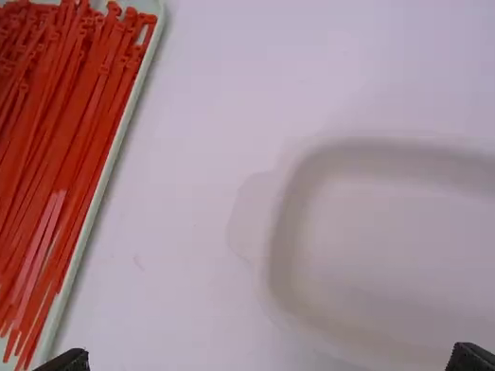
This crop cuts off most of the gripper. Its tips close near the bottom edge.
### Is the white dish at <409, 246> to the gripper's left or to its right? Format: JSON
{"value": "right"}

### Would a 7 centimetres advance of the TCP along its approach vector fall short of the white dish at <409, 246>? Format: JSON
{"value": true}

